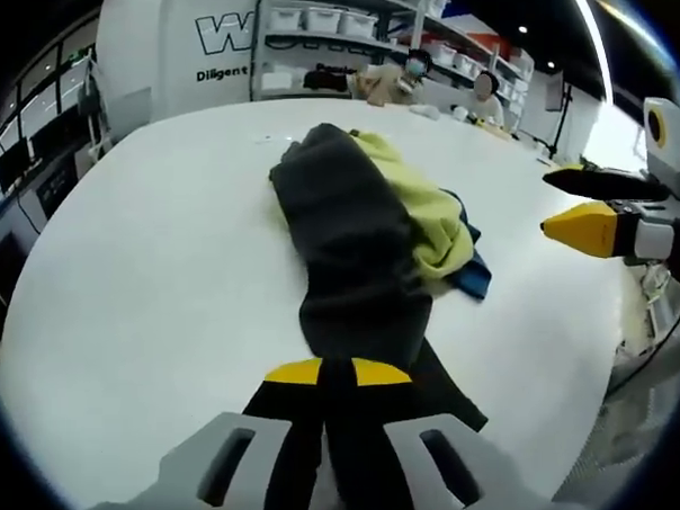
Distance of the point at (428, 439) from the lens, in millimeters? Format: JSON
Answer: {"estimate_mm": 51}
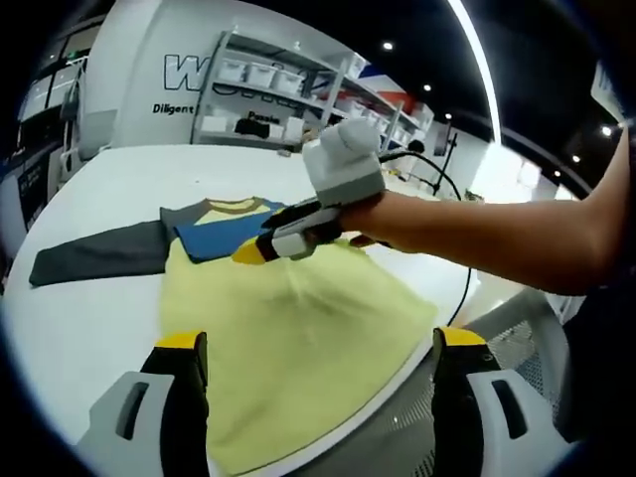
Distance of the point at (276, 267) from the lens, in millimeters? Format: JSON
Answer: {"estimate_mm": 297}
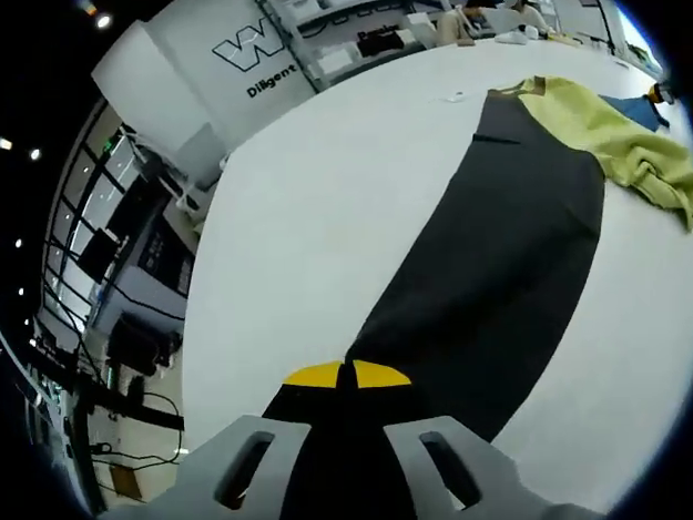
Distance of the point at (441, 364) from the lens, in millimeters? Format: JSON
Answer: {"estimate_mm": 103}
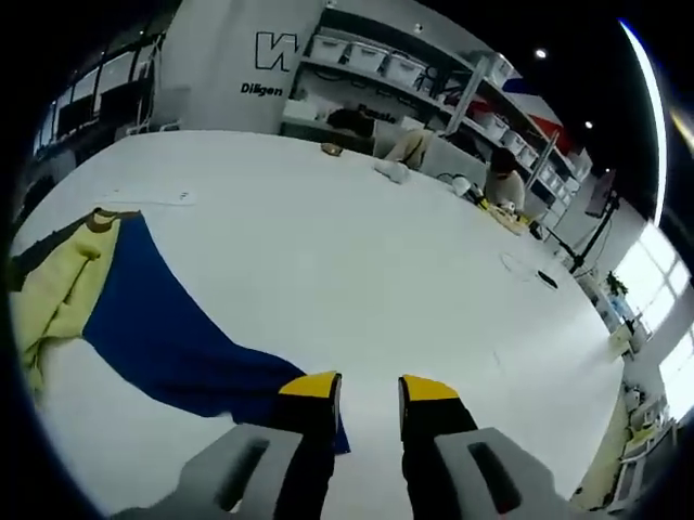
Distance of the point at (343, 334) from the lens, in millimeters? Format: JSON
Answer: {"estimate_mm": 228}
